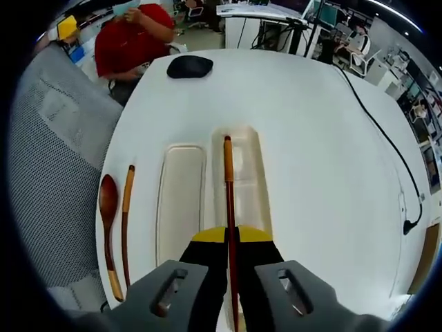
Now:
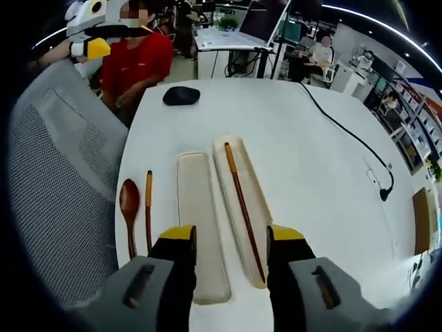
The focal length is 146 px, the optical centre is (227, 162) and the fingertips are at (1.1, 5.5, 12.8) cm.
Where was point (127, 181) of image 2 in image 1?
[106, 177]
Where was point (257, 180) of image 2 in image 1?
[266, 186]
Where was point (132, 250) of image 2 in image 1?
[107, 253]
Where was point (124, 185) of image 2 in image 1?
[103, 181]
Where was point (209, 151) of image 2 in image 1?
[209, 143]
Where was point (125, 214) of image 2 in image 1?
[103, 215]
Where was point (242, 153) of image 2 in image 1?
[252, 150]
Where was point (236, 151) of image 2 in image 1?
[245, 147]
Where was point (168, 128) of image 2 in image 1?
[165, 107]
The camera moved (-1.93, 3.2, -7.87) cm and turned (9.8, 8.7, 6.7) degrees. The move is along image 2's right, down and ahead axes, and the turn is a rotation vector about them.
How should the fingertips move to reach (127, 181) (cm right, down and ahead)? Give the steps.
In image 1: (106, 177)
Lens distortion: too large to triangulate
Depth ≈ 19.5 cm
Right of the camera ≈ -16.3 cm
Down from the camera ≈ 3.2 cm
From the fingertips = (right, down, depth) - fingertips = (-16.3, 3.2, 19.5) - (1.1, 5.5, 12.8) = (-17.4, -2.3, 6.7) cm
Is that point where the fingertips would close? no
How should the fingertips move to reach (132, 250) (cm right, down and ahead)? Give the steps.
In image 1: (107, 253)
Lens distortion: too large to triangulate
Depth ≈ 14.7 cm
Right of the camera ≈ -13.7 cm
Down from the camera ≈ 12.6 cm
From the fingertips = (right, down, depth) - fingertips = (-13.7, 12.6, 14.7) - (1.1, 5.5, 12.8) = (-14.8, 7.1, 1.9) cm
Is that point where the fingertips would close? no
